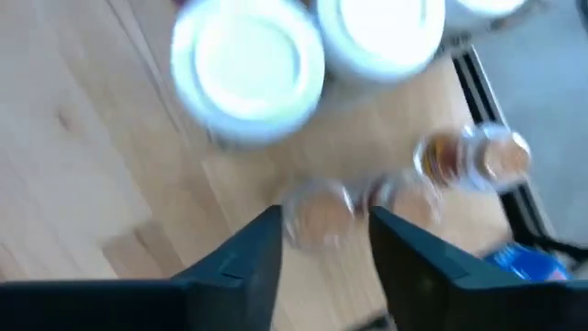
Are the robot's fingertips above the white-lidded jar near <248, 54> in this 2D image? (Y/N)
N.
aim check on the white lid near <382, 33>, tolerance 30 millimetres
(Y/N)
N
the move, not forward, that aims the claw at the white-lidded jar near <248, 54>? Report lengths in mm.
I'd say 25 millimetres to the left and 56 millimetres up.
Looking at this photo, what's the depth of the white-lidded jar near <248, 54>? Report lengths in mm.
83 millimetres, roughly.
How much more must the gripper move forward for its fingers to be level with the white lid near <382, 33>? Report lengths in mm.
Still 9 millimetres.
